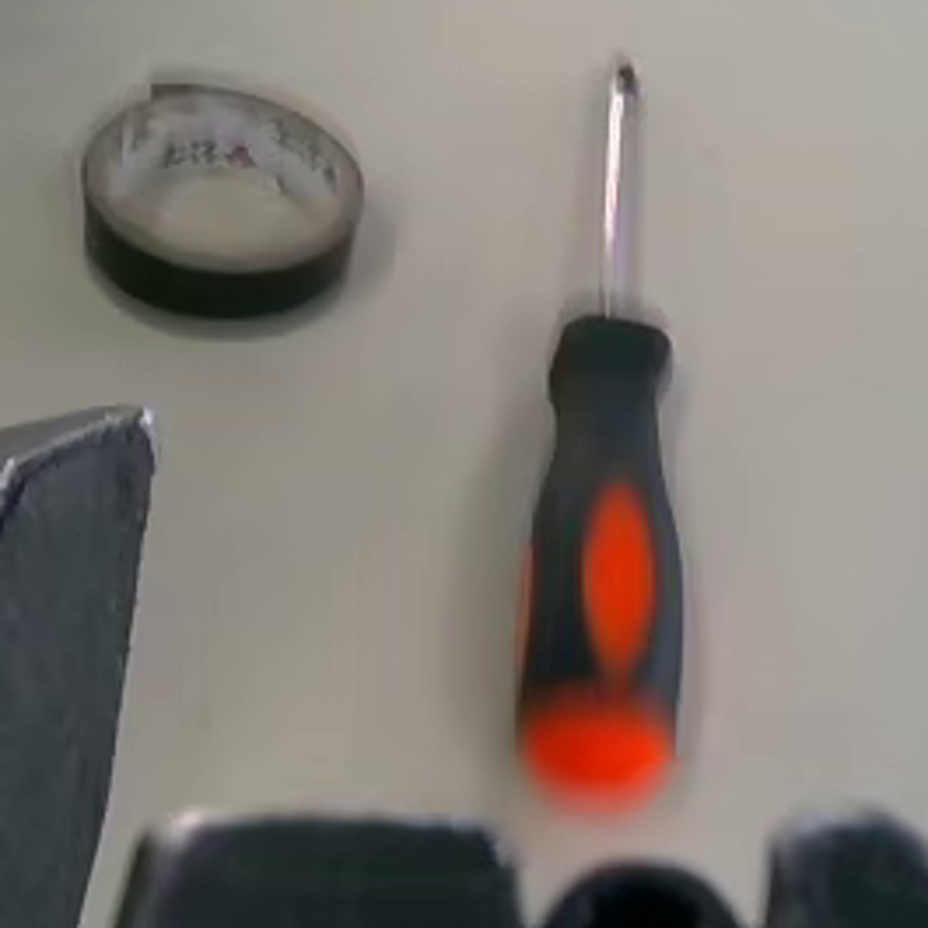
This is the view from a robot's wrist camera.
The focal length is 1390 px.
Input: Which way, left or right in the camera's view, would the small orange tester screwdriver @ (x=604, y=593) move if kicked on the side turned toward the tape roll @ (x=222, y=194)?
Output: right
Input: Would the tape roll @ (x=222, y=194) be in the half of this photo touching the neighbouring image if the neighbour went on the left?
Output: yes
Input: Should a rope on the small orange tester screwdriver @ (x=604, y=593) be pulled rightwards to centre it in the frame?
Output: no
